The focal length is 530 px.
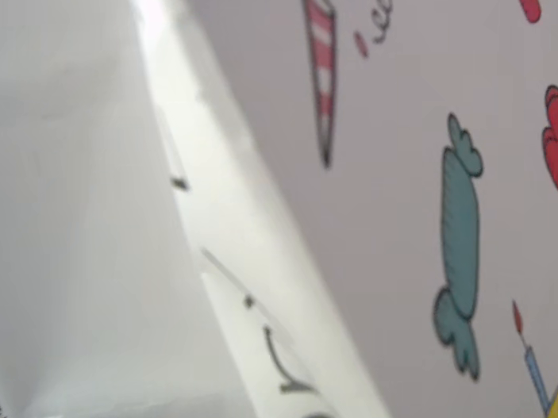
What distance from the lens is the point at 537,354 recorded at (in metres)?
0.10

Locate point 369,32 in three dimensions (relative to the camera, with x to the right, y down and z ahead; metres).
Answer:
(0.015, -0.027, 0.086)

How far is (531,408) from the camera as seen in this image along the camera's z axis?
9.0cm

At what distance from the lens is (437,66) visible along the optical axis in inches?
3.86

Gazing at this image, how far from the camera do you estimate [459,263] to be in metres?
0.09

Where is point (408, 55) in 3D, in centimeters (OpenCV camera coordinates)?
(2.3, -2.6, 9.2)

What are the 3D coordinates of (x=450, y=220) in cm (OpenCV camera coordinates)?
(3.0, 0.2, 9.0)

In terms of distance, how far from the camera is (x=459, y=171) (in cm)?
9.3

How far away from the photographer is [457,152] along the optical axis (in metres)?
0.09

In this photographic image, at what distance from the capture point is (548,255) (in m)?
0.10

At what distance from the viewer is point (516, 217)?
10.0cm

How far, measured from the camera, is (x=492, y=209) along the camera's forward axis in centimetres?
9.7
